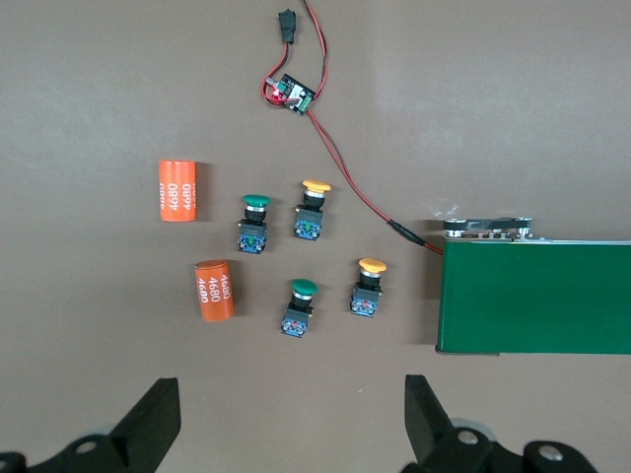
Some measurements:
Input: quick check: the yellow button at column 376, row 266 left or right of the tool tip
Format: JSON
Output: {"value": "right"}
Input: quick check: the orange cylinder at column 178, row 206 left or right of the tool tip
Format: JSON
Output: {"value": "left"}
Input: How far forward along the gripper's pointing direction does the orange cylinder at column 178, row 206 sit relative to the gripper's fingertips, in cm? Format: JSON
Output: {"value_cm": 34.9}
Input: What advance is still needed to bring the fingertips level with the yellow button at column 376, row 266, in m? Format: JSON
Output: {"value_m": 0.363}
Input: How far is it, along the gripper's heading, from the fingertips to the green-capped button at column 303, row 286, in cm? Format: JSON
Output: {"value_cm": 37.4}
